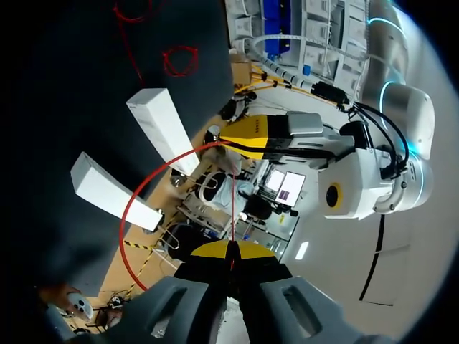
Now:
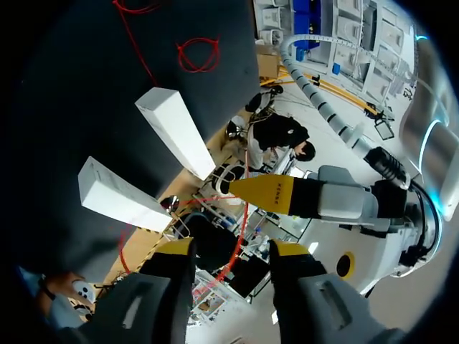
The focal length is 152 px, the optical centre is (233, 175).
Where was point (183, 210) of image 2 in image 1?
[170, 223]
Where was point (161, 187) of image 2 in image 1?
[147, 189]
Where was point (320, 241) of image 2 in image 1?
[310, 239]
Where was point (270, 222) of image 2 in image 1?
[256, 229]
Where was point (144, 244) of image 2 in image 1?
[134, 261]
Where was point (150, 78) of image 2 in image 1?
[139, 80]
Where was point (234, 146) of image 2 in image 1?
[213, 154]
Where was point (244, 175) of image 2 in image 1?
[225, 181]
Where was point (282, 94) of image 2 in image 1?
[256, 100]
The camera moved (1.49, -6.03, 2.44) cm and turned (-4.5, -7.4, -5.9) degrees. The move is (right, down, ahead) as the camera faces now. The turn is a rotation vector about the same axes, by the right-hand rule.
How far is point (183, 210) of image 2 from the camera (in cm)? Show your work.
Same point in image 1: (170, 223)
Lens distortion: too large to triangulate
Depth ≈ 207.2 cm
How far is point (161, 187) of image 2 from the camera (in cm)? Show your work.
Same point in image 1: (147, 189)
Lens distortion: too large to triangulate
Depth ≈ 46.5 cm
